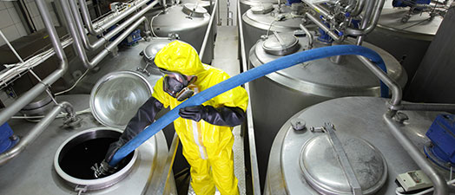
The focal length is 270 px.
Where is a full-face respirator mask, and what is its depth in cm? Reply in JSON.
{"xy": [178, 85], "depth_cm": 143.5}
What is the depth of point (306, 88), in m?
1.717
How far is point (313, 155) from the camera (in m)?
1.210
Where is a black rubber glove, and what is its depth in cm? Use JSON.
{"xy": [214, 114], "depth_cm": 144.9}
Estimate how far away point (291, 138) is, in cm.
136.2
